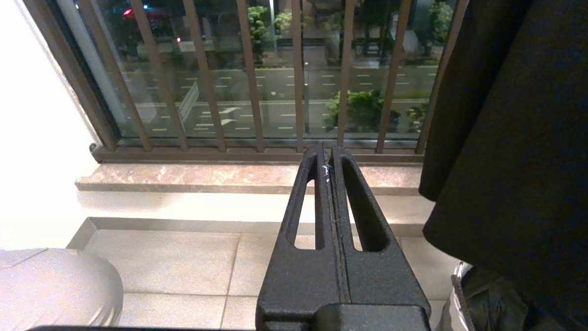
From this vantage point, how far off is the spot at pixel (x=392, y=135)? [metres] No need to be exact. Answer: About 1.01 metres
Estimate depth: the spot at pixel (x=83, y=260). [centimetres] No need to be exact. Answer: About 44 centimetres
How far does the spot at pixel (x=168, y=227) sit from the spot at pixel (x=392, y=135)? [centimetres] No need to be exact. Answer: About 86 centimetres
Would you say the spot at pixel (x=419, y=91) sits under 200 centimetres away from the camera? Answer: Yes
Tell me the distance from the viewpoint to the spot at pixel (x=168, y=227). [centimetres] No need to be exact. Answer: About 120 centimetres
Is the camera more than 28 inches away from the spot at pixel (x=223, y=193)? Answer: Yes
